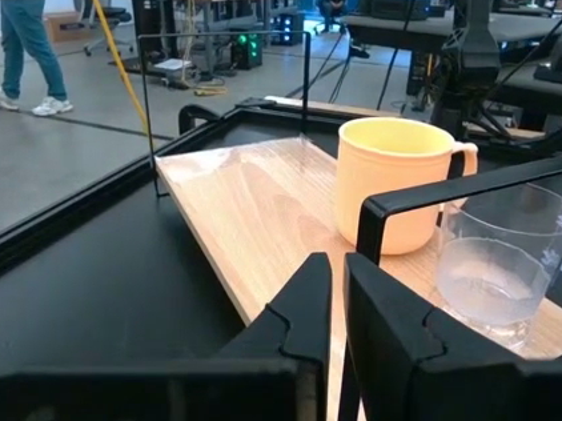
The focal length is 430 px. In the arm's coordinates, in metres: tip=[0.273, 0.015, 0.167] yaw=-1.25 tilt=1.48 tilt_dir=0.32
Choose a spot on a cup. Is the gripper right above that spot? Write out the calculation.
Cup: at (506, 260)
Where the gripper would land: below the picture
Error right in the picture ≈ 0.111 m
Error up in the picture ≈ 0.115 m
Picture right, in the arm's axes = (cos(yaw), sin(yaw)) = (cos(-1.25), sin(-1.25)) = (0.315, -0.949)
Picture up, in the arm's axes = (-sin(yaw), cos(yaw)) = (0.949, 0.315)
Move = error right * picture right + error up * picture up = 0.111 * (0.315, -0.949) + 0.115 * (0.949, 0.315) = (0.144, -0.069) m
New position = tip + move = (0.273, 0.015) + (0.144, -0.069) = (0.417, -0.054) m
Length of the move = sqrt(0.144^2 + (-0.069)^2) = 0.160 m
Lined up (within 0.02 m)? 0.160 >= 0.02, so no
